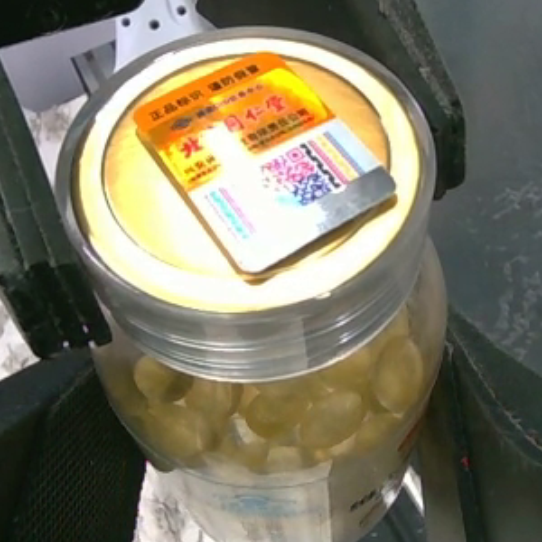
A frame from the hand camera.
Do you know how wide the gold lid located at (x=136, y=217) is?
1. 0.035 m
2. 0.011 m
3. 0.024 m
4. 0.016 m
1
